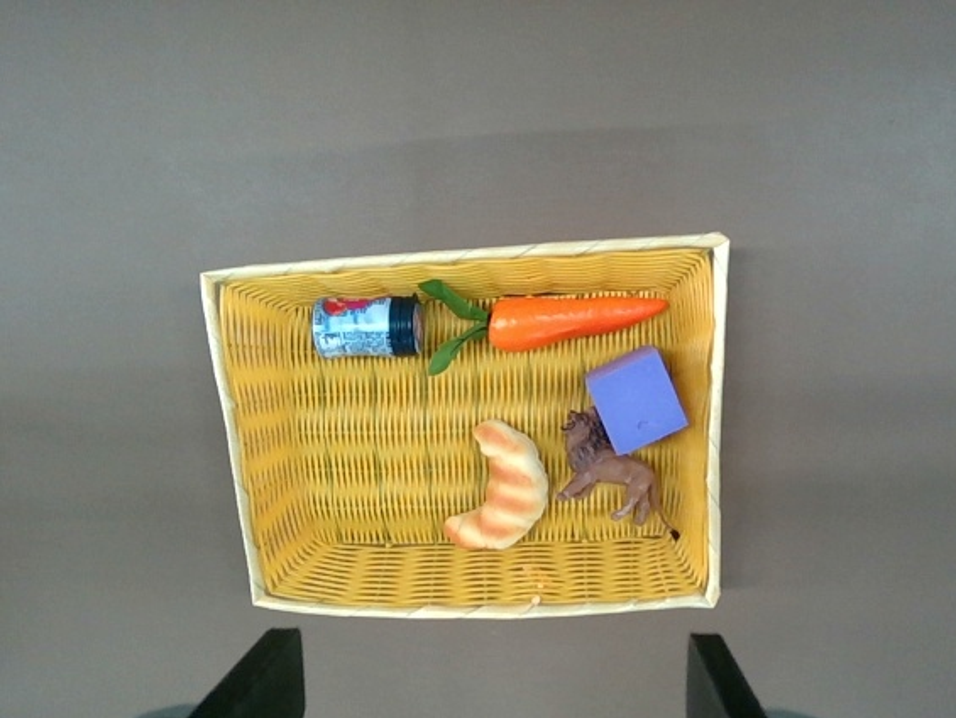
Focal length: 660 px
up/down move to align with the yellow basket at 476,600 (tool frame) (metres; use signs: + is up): -0.142
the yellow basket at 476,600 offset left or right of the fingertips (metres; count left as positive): 0.043
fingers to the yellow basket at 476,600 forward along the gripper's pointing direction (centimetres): 36.6
